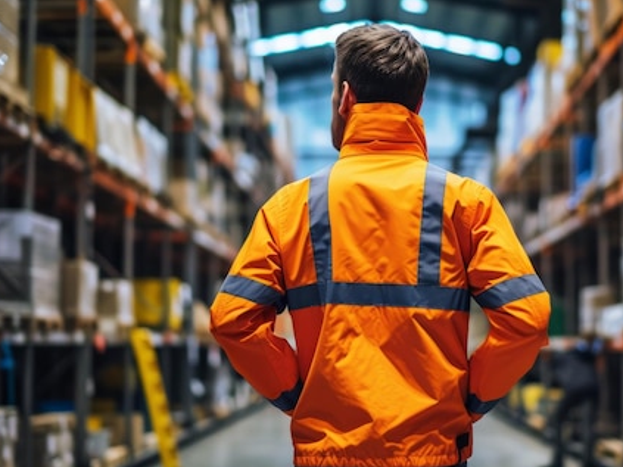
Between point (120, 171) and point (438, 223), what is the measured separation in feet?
21.5

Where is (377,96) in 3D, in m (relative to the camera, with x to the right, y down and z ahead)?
(0.14, -0.29, 2.41)

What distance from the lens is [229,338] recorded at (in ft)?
7.65

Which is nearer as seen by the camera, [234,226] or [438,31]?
[234,226]

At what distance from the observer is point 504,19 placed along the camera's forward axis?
26076 mm

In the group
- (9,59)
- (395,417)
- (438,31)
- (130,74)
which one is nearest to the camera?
(395,417)

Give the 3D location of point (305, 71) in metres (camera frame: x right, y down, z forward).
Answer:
(-0.17, -4.64, 32.78)

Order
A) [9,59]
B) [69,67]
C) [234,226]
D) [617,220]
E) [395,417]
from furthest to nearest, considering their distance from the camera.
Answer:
[234,226] → [617,220] → [69,67] → [9,59] → [395,417]

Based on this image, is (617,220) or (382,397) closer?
(382,397)

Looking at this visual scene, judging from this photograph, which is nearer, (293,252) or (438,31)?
(293,252)

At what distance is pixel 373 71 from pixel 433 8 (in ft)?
80.4

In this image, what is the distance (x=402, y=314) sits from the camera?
2280 mm

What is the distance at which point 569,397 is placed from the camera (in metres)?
9.32

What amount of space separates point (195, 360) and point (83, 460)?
26.2ft

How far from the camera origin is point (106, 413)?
10.2m

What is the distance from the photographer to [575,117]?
11580 mm

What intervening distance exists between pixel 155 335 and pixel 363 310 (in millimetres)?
8281

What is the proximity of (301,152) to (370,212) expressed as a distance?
31.9 metres

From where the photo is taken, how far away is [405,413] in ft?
7.31

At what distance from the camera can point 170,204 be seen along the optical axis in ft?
35.9

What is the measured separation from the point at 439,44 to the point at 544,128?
16.3 m

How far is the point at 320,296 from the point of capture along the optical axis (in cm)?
235

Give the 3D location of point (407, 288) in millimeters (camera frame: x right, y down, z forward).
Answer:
(193, 110, 2294)
